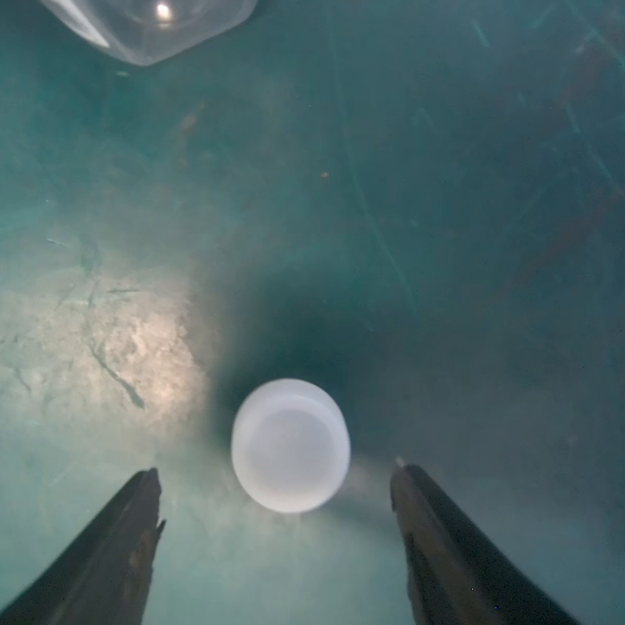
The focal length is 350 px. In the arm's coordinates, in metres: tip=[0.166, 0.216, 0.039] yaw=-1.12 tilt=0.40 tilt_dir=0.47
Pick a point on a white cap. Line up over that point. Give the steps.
White cap: at (288, 433)
Going straight down, the gripper lands at: (272, 454)
Error right in the image ≈ 0.006 m
Error up in the image ≈ 0.007 m
Image right, in the arm's axes = (cos(yaw), sin(yaw)) = (cos(-1.12), sin(-1.12)) = (0.436, -0.900)
Image up, in the arm's axes = (-sin(yaw), cos(yaw)) = (0.900, 0.436)
Move = error right × image right + error up × image up = 0.006 × (0.436, -0.900) + 0.007 × (0.900, 0.436) = (0.009, -0.002) m
Target = tip + move = (0.166, 0.216) + (0.009, -0.002) = (0.175, 0.214) m
Length of the move = √(0.009² + (-0.002)²) = 0.009 m
Lined up already (within 0.02 m)? 0.009 < 0.02, so yes
